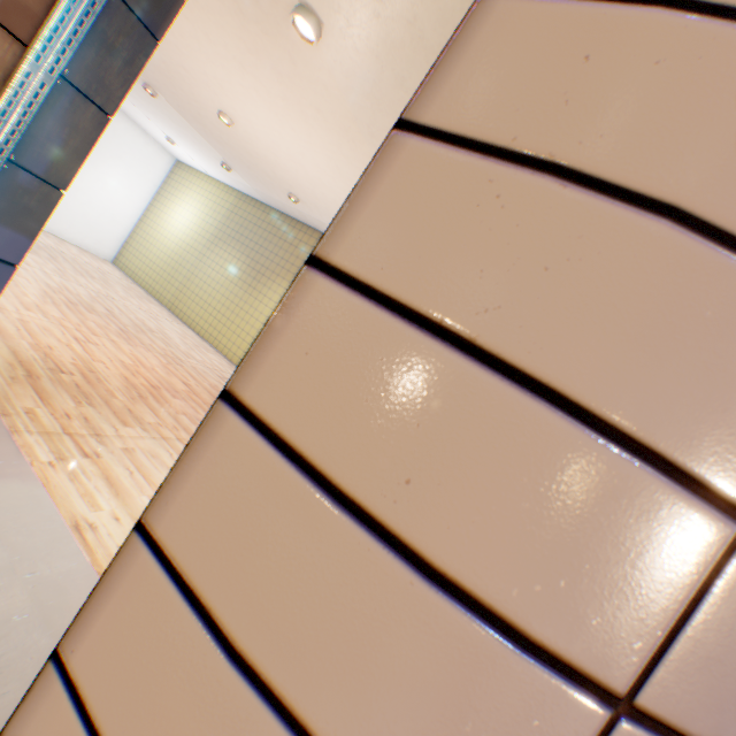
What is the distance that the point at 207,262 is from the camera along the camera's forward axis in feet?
38.0

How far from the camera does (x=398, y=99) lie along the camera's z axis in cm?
352

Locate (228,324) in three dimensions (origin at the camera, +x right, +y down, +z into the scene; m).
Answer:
(-4.07, -1.26, 10.71)

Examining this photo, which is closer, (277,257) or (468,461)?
(468,461)

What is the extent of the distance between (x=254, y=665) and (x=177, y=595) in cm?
17

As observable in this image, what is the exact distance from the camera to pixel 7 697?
5.44 ft

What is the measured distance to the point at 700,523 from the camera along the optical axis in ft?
1.49

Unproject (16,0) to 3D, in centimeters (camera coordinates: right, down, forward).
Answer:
(-176, -184, 185)

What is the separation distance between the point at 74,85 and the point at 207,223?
10.8m

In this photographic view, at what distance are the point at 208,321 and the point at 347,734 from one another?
11.7 meters

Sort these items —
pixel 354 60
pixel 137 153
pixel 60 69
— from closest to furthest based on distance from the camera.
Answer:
pixel 60 69 < pixel 354 60 < pixel 137 153

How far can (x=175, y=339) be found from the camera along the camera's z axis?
8.93 meters

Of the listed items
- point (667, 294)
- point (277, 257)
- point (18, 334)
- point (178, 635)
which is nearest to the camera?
point (667, 294)

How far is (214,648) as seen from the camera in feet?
1.80

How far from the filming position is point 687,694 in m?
0.47

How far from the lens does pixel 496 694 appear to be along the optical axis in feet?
1.51

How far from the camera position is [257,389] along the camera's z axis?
62 cm

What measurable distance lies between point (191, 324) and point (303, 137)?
298 inches

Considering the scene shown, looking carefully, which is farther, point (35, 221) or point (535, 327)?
point (35, 221)

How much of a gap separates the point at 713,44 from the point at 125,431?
496cm

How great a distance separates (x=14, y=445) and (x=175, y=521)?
3496 mm

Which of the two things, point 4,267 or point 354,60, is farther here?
point 354,60

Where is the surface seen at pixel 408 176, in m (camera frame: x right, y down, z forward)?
(0.07, -0.31, 0.60)
